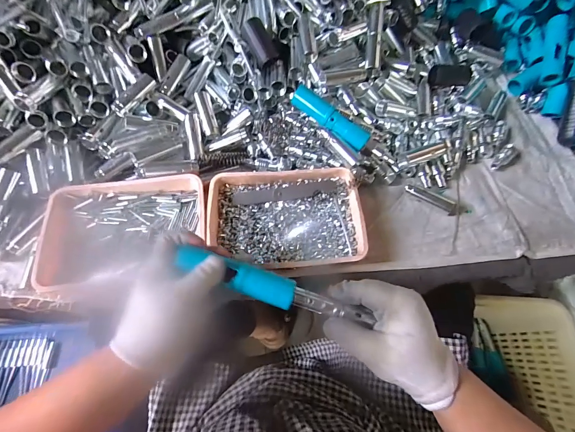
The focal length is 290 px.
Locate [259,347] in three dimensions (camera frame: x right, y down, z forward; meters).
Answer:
(-0.083, 0.384, 0.856)

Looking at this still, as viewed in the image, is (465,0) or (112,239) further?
(465,0)

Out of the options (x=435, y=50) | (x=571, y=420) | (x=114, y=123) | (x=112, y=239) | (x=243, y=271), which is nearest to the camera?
(x=243, y=271)

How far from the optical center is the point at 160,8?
458mm

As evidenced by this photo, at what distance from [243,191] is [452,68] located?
1.599 feet

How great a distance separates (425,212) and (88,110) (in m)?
0.519

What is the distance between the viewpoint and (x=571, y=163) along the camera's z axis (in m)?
0.475

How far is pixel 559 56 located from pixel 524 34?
0.302 ft

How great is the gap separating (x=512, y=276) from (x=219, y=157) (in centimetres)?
46.4

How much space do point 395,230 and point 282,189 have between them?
173 mm

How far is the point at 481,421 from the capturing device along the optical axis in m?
0.262

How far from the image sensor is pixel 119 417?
24.6 centimetres

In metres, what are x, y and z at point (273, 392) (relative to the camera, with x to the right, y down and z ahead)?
(-0.020, 0.243, 0.403)

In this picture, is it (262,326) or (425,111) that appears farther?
(262,326)

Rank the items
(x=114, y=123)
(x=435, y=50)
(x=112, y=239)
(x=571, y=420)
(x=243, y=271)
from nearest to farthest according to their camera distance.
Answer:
(x=243, y=271) < (x=112, y=239) < (x=114, y=123) < (x=435, y=50) < (x=571, y=420)

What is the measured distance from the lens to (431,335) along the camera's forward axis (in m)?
0.271

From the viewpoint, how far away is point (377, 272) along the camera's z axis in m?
0.410

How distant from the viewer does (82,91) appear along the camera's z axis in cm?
42.4

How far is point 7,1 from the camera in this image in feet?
1.265

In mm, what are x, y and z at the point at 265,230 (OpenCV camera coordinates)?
(-30, 20, 403)

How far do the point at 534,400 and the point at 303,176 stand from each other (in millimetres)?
851

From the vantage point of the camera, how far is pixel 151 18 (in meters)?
0.461

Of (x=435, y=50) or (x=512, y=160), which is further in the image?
(x=435, y=50)
